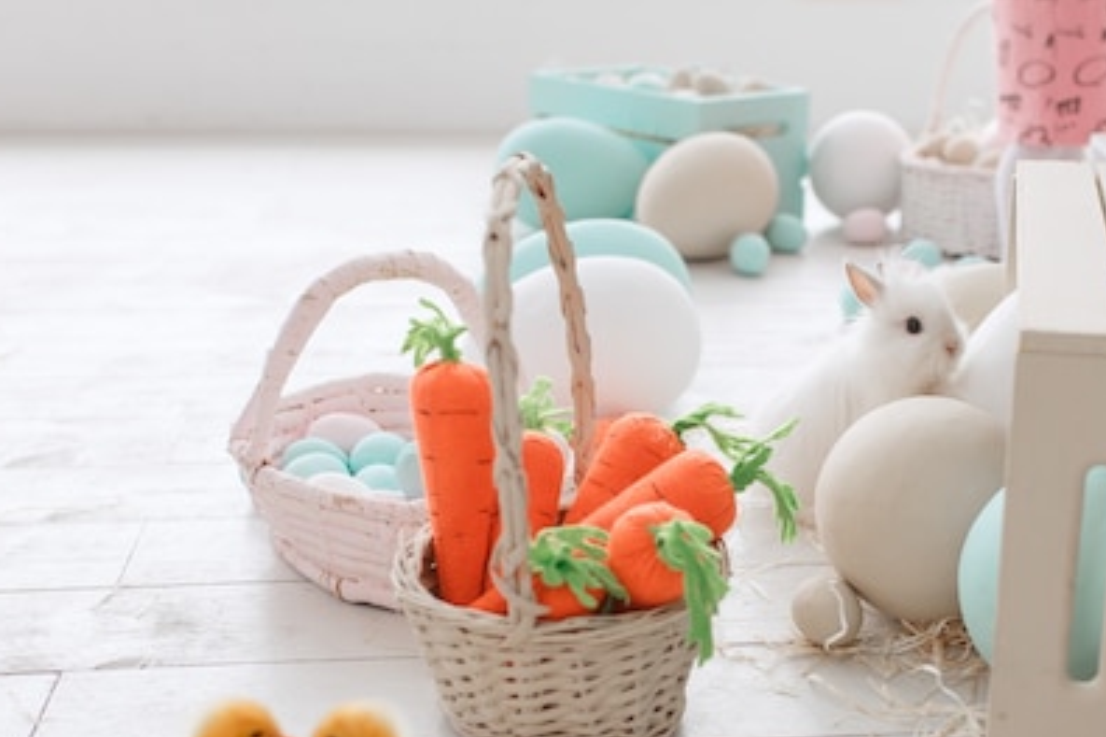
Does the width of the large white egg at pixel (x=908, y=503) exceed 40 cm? No.
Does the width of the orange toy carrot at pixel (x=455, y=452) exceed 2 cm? Yes.
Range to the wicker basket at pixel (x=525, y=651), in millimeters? 1585 mm.
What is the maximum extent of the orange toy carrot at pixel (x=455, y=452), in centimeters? 18.7 cm.
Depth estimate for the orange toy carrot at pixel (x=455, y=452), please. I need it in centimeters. 165.2 cm.
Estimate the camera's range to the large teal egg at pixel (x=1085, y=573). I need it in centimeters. 159.0 cm.
